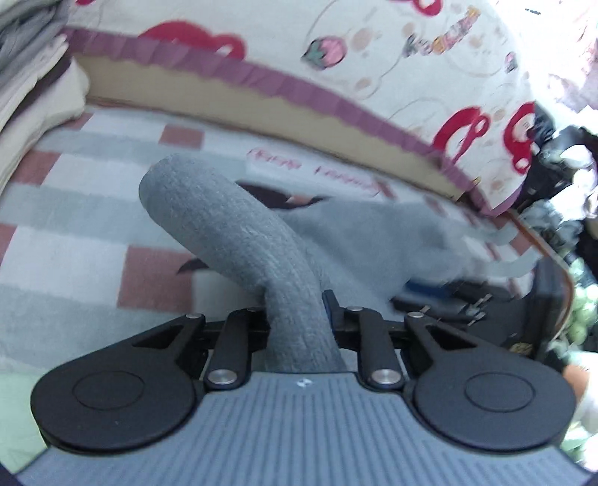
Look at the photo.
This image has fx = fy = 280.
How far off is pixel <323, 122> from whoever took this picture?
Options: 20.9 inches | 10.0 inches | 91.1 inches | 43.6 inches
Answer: 20.9 inches
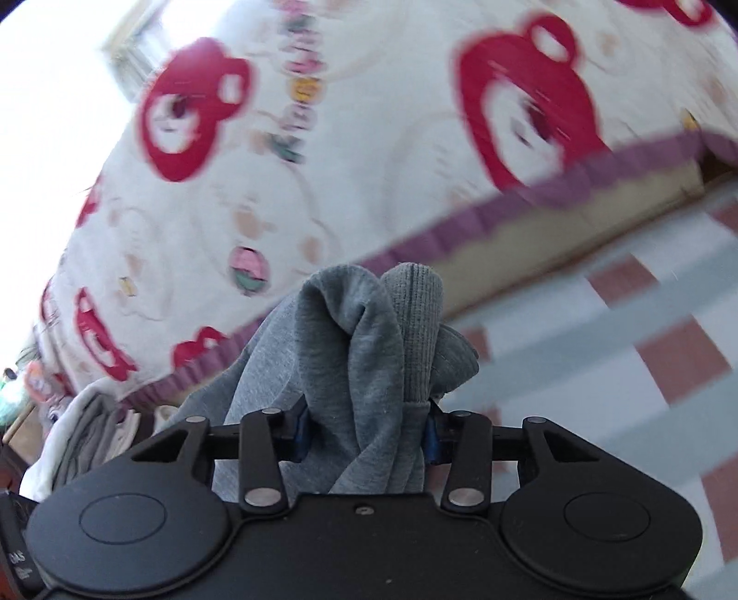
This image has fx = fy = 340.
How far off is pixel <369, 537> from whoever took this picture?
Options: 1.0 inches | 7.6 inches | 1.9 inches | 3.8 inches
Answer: 1.9 inches
